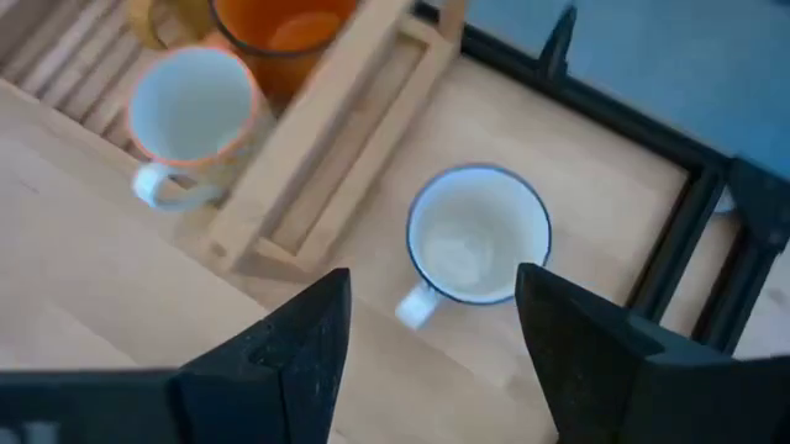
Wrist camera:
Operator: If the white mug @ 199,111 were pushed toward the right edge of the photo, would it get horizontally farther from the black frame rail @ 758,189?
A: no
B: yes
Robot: A
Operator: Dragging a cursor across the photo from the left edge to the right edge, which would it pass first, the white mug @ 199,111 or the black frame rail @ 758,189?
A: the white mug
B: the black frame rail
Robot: A
